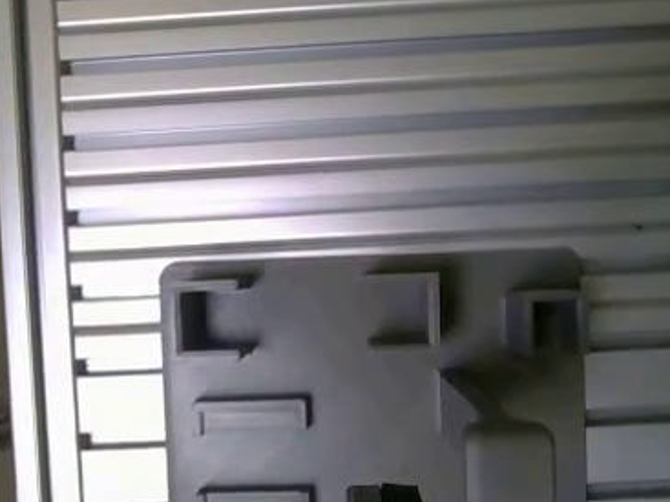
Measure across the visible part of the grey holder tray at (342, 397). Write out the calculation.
True size: about 21.5 cm
Edge pixels: (166, 423), (584, 409)
Size in pixels = sqrt((584 - 166)^2 + (423 - 409)^2) = 418 px
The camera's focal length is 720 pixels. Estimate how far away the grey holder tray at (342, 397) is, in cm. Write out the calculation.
Depth = focal length * true size / size in pixels = 720 * 21.5 / 418 = 37.0 cm
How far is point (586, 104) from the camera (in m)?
0.37
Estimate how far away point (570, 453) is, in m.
0.37
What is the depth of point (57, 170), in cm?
38.0
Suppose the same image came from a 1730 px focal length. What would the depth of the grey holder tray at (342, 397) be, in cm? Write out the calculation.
Depth = focal length * true size / size in pixels = 1730 * 21.5 / 418 = 89.0 cm
